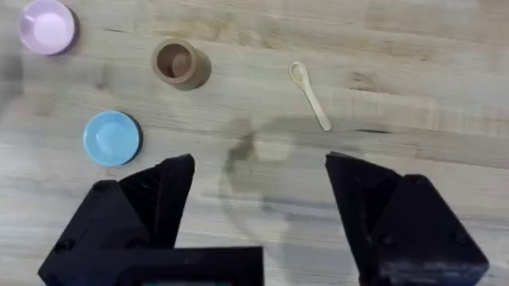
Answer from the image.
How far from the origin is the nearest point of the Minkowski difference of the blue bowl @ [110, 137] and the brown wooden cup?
8 cm

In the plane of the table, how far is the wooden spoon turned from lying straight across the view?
64°

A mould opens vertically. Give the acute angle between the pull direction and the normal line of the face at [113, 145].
2°

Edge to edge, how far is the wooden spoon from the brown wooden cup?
11 cm

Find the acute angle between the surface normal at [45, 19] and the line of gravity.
2°

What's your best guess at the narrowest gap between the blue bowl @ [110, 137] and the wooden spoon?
23 cm

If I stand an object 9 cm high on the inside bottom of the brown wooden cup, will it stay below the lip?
no

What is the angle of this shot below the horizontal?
89°

